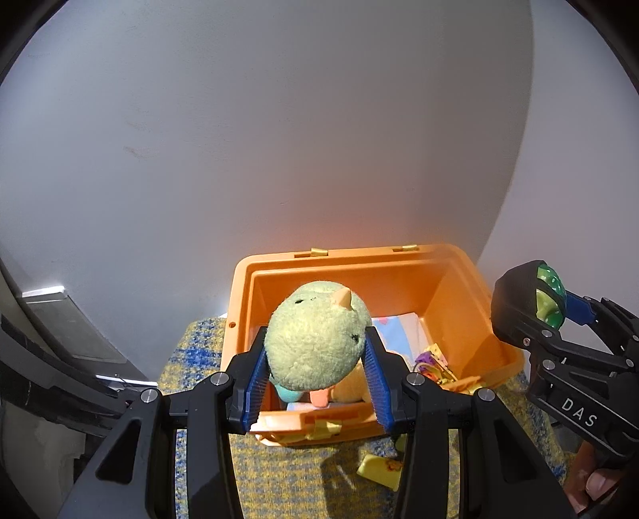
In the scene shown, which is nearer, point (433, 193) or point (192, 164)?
point (192, 164)

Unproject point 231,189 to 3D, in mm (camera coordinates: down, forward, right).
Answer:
(-92, 263, -99)

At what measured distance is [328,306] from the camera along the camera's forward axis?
10.4cm

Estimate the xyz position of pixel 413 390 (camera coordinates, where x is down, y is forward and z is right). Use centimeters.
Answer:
(4.1, 7.1, 3.3)

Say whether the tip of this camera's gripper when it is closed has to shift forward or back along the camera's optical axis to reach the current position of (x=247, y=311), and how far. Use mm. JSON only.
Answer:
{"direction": "forward", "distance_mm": 114}

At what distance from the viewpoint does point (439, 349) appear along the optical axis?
1.014 ft

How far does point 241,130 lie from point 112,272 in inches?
12.08

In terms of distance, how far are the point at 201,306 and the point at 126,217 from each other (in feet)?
0.673

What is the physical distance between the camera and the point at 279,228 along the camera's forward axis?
31.3 cm

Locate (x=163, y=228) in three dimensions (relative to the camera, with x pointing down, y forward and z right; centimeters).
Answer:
(-5.4, 27.3, -20.0)

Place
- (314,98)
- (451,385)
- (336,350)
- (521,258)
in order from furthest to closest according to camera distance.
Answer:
(521,258) → (314,98) → (451,385) → (336,350)

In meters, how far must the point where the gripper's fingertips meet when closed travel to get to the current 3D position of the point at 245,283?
0.151

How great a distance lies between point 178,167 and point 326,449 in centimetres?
36.7

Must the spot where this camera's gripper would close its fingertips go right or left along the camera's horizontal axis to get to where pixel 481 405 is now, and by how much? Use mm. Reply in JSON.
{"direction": "right", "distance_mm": 55}

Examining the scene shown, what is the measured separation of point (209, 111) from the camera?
0.637 feet

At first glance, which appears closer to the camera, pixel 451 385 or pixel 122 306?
pixel 451 385

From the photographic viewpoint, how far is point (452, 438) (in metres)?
0.203

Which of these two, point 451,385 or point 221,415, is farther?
point 451,385

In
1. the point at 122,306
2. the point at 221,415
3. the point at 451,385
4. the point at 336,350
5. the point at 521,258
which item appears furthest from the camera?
the point at 122,306

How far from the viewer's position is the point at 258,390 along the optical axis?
83 millimetres

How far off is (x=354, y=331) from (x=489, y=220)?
1.273ft

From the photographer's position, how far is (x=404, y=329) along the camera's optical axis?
0.346 meters

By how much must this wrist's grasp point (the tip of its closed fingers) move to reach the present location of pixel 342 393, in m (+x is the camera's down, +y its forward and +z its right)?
(0.097, 0.105, 0.027)

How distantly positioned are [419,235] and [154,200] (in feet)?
1.254

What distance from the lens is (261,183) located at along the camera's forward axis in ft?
0.871

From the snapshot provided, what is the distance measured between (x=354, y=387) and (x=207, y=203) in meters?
0.266

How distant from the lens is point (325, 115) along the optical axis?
0.224 m
